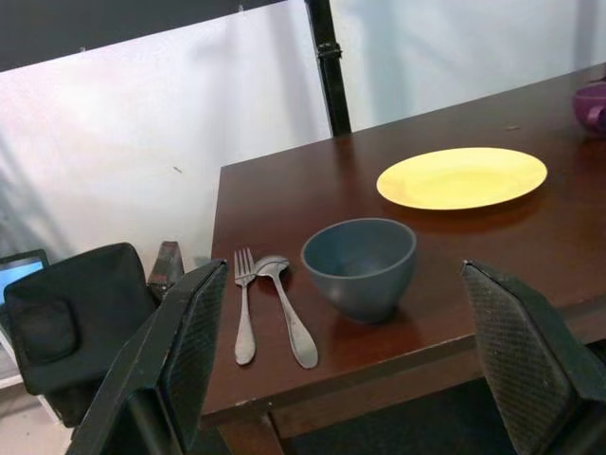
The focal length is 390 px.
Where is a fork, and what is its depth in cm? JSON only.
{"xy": [244, 307], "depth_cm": 36.7}
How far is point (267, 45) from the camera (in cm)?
108.8
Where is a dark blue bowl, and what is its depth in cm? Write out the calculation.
Position in the image: (359, 267)
Opposite edges: (313, 235), (405, 287)
Span in the image = √((405 − 313)² + (287 − 235)²) = 106 px
Physical span ≈ 9.1 cm
Depth = focal length × physical span ÷ span in the image = 390 × 9.1 ÷ 106 = 33.5 cm
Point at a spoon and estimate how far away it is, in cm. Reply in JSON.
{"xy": [287, 311], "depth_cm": 34.2}
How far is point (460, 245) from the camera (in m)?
0.379
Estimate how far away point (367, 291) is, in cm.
28.5
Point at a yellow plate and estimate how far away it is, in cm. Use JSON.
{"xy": [460, 177], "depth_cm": 51.3}
